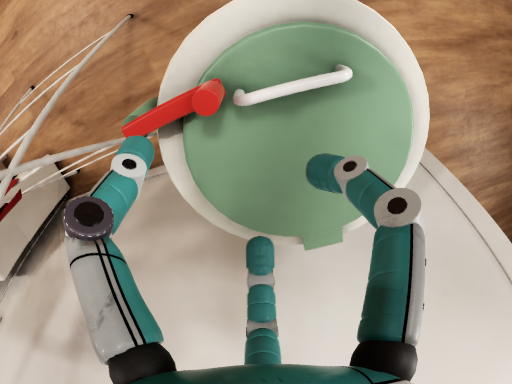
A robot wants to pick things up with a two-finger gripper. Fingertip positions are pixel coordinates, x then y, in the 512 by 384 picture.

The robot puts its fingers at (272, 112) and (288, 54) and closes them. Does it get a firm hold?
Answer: Yes

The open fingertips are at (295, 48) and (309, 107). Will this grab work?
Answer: Yes

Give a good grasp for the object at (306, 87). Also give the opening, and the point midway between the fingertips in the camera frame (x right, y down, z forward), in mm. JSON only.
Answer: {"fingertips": [[286, 65], [294, 97]], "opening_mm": 32, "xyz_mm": [31, -100, 212]}

